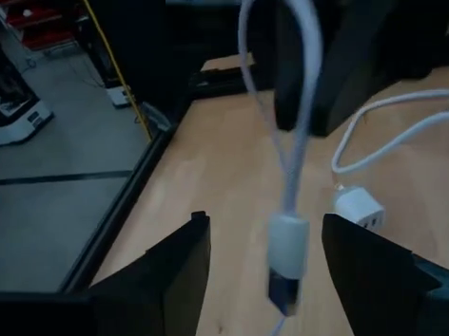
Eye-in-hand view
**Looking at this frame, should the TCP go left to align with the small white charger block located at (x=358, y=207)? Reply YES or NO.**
NO

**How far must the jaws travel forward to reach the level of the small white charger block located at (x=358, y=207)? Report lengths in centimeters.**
16.0 cm

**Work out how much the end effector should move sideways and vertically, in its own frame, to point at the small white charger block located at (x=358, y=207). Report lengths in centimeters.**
right: 10.2 cm and down: 7.1 cm

